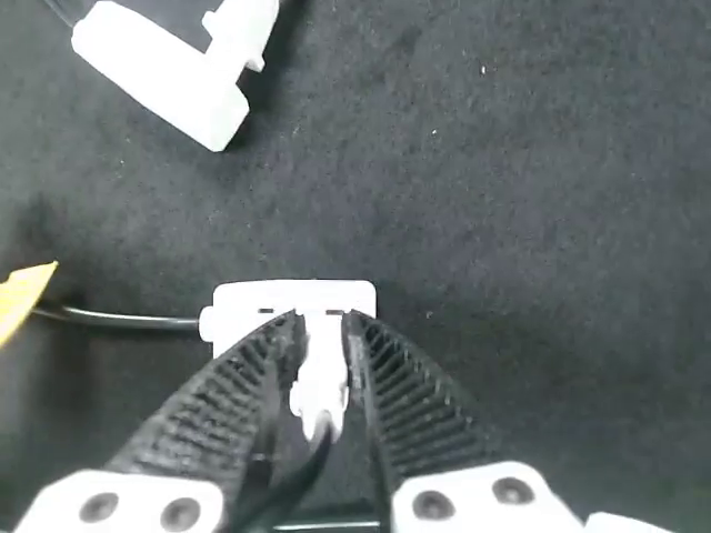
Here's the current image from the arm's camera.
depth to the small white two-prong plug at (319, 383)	0.12 meters
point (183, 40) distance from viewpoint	0.18 meters
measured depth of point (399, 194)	0.17 meters
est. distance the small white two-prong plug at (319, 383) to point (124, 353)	0.09 meters
